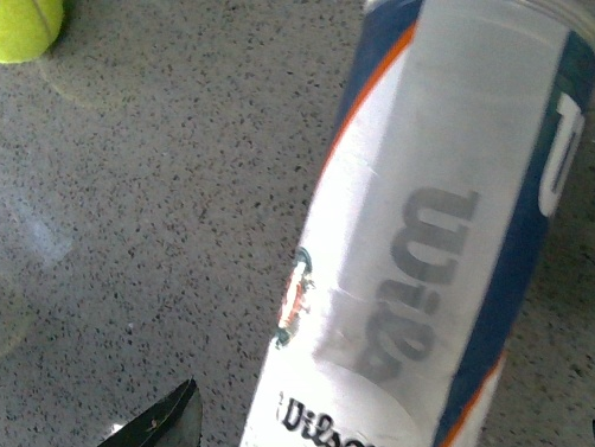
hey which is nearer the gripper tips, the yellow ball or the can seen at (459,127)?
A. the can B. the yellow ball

A.

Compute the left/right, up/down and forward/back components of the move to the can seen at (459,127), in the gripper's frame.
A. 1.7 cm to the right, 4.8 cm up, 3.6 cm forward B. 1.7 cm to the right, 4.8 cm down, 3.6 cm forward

A.

